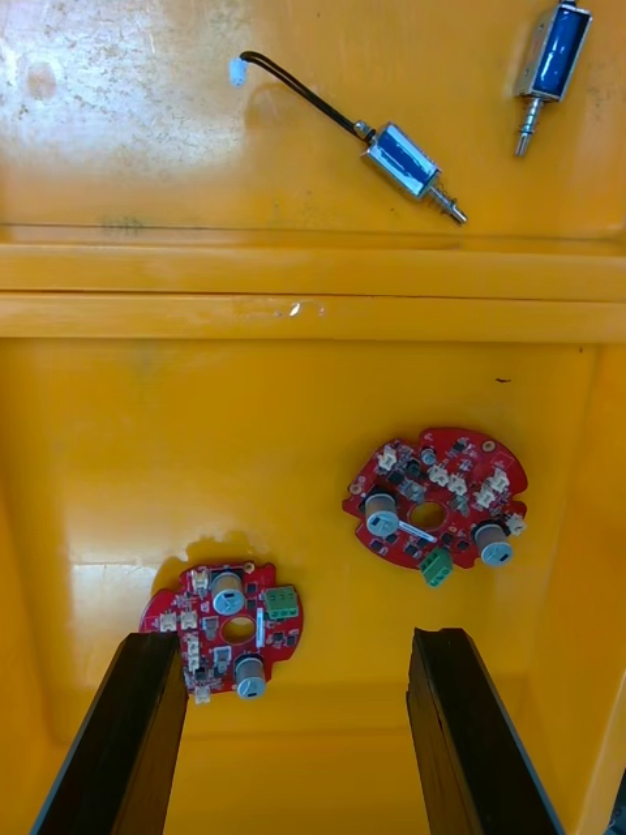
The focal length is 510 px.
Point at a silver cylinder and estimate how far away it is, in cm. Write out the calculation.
Pixel: (248, 673)
Opposite edges: (235, 677), (264, 677)
Span in the image = 264 - 235 = 29 px
Physical span ≈ 1.6 cm
Depth = focal length · physical span / span in the image = 510 · 1.6 / 29 = 28.1 cm
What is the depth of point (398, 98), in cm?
21.2
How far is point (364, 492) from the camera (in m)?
0.264
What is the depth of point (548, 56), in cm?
19.7
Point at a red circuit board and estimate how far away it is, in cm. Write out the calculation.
Pixel: (475, 459)
Opposite edges: (346, 498), (514, 498)
Span in the image = 514 - 346 = 168 px
Physical span ≈ 8.7 cm
Depth = focal length · physical span / span in the image = 510 · 8.7 / 168 = 26.4 cm
